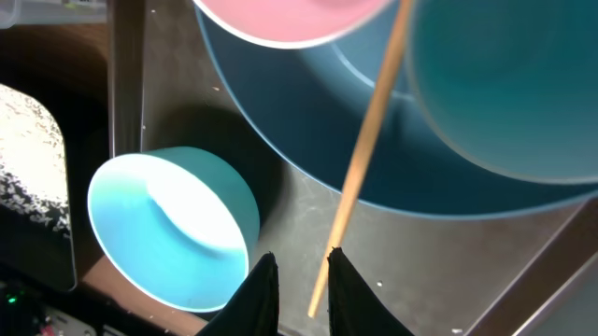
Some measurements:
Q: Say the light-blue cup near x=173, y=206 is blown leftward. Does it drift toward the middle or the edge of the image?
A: the edge
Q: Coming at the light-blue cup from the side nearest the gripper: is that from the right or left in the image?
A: right
